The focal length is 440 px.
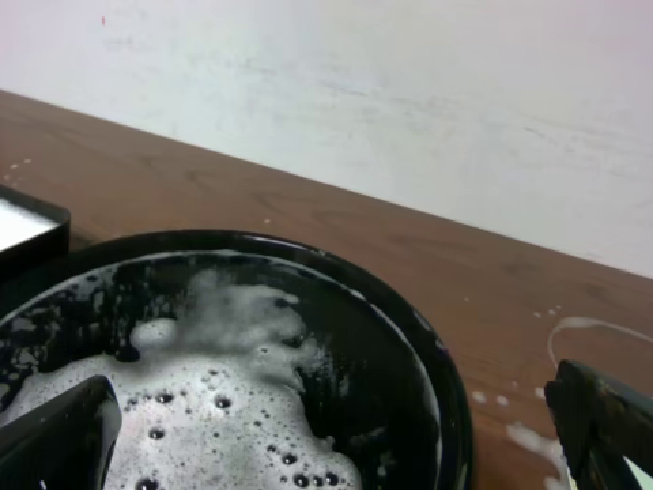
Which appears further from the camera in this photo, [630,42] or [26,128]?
[26,128]

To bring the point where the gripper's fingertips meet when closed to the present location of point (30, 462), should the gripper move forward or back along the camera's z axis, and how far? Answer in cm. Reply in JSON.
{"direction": "back", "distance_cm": 2.6}

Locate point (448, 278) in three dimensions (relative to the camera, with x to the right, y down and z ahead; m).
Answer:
(0.133, 0.036, 0.484)

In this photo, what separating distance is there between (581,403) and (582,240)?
0.57 m

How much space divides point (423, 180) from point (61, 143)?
53.4 cm

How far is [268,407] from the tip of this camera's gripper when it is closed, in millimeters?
221

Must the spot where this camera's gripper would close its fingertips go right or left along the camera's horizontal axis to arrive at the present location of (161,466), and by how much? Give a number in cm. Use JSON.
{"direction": "left", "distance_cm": 9.4}

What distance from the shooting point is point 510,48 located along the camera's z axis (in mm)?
505

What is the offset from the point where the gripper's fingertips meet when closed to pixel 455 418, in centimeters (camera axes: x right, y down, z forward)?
(8.8, 8.3, 20.4)

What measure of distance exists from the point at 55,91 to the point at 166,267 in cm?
59.7

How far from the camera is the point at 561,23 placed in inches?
18.96

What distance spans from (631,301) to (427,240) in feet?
0.78

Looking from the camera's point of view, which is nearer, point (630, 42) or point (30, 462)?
point (30, 462)

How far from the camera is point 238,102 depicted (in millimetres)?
654

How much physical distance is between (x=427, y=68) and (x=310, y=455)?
0.46m

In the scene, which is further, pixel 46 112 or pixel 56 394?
pixel 46 112

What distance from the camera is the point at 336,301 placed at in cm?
40.6

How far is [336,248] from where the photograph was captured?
503 millimetres

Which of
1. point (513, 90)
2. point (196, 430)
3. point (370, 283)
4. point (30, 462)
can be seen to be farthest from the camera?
point (513, 90)

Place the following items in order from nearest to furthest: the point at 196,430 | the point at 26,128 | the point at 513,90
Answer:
1. the point at 196,430
2. the point at 513,90
3. the point at 26,128

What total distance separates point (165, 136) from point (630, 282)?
2.322ft

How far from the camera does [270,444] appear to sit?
0.28 m

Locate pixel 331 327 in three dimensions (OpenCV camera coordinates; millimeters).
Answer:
(4, 70, 376)

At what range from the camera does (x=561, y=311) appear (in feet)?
1.51

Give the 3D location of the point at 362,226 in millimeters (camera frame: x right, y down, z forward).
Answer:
(46, -23, 561)

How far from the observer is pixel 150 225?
486 millimetres

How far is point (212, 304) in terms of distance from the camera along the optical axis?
1.252 feet
